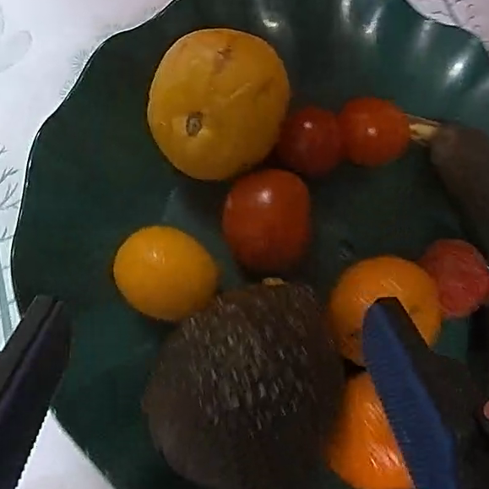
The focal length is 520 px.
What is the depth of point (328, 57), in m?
0.225
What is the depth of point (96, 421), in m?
0.153
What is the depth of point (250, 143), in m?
0.177
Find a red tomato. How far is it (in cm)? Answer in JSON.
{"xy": [266, 209], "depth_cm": 17.5}
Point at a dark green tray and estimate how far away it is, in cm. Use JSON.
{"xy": [97, 178], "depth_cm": 18.9}
